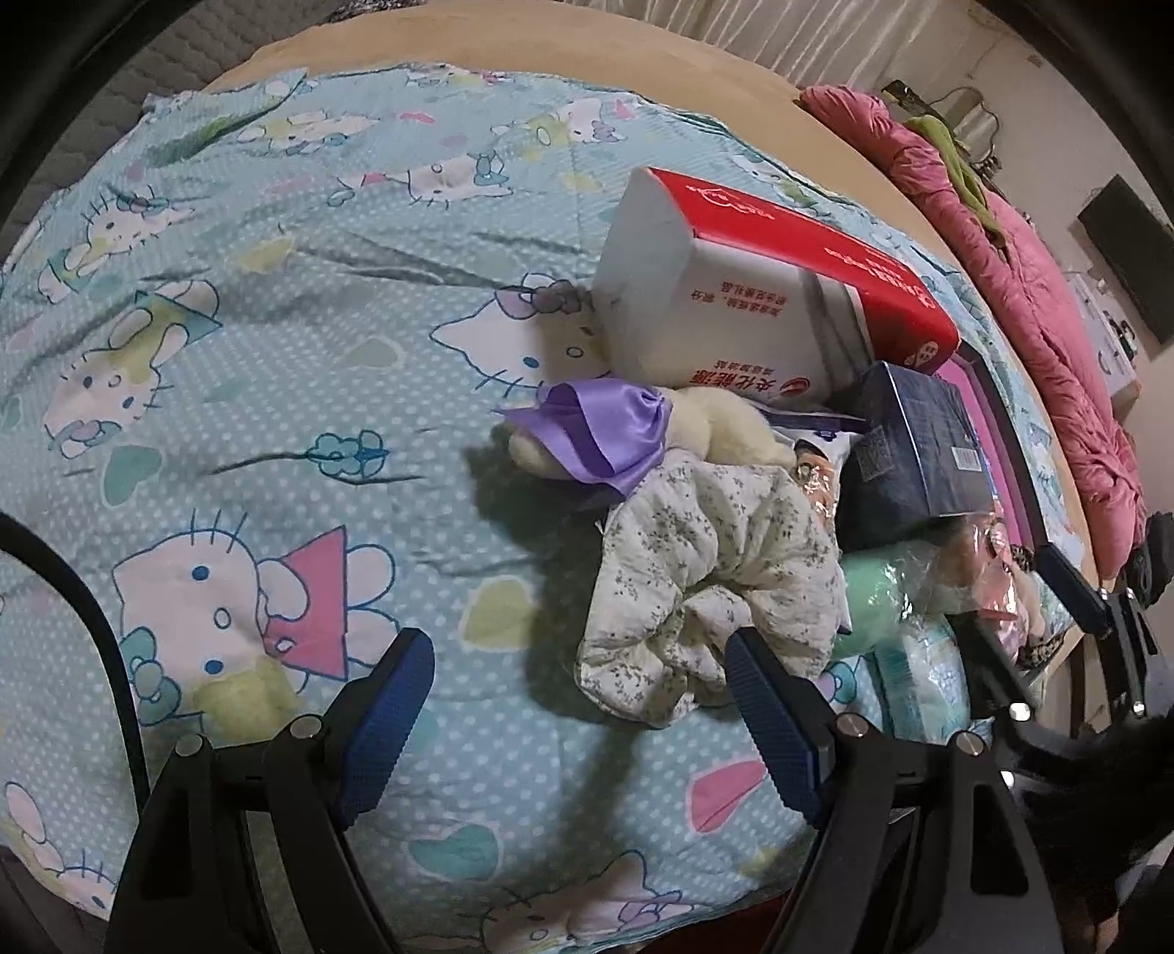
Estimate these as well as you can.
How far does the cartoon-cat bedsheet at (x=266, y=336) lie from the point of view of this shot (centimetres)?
around 15.2cm

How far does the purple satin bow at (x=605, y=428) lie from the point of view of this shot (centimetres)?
around 12.7cm

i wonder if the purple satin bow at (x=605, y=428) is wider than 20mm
yes

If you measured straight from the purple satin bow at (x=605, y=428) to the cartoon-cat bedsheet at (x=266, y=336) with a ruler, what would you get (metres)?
around 0.159m

